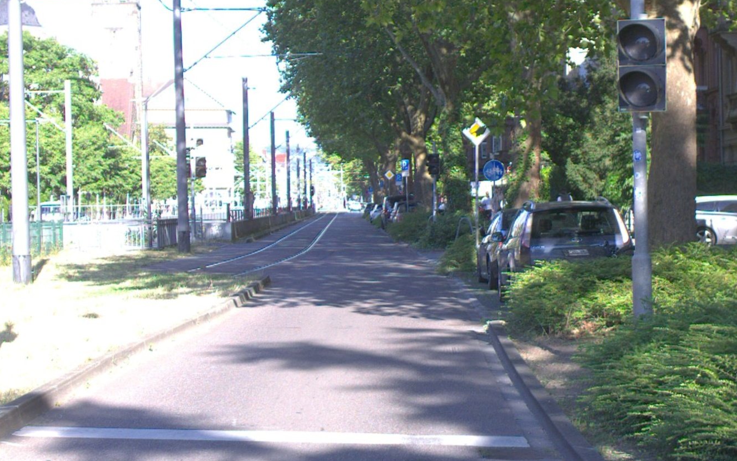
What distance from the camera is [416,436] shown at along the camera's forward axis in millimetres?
12313

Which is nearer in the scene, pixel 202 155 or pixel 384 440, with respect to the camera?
pixel 384 440

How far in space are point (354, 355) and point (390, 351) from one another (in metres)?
0.42

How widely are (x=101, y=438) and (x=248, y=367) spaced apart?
458 centimetres

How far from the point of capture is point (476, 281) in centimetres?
3264

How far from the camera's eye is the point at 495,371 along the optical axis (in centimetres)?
1643

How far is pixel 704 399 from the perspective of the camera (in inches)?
401

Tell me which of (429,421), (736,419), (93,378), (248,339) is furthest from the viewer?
(248,339)

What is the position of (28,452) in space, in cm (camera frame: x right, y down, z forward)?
(-201, 130, 1126)

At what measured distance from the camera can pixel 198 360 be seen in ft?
55.5

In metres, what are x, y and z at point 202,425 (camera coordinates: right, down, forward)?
(-1.10, 1.28, 12.60)

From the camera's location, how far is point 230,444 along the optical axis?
38.3ft

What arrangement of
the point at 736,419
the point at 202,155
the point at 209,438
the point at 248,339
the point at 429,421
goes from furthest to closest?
the point at 202,155 → the point at 248,339 → the point at 429,421 → the point at 209,438 → the point at 736,419

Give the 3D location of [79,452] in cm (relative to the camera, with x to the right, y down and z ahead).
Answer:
(-171, 130, 1123)

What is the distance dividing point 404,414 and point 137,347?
14.8ft

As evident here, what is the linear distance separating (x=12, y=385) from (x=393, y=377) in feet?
12.2

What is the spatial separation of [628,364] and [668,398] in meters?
0.71

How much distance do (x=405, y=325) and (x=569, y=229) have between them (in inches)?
178

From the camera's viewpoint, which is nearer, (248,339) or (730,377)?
(730,377)

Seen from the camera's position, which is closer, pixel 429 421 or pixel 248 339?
pixel 429 421

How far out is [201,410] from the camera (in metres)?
13.3

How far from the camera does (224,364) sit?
16.5 metres

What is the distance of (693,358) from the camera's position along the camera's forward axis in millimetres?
11793
